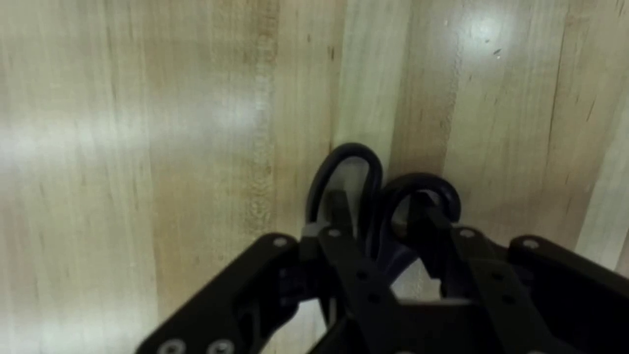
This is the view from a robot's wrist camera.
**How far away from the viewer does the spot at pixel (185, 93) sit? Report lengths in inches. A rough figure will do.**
6 in

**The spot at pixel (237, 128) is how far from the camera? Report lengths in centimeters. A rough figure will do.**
16 cm

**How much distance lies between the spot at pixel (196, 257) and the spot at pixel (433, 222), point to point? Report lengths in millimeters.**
109 mm

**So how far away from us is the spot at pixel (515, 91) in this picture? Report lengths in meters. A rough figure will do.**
0.16 m

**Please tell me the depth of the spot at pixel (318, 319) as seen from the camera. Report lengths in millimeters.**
194 mm

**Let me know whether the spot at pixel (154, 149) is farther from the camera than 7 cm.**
Yes

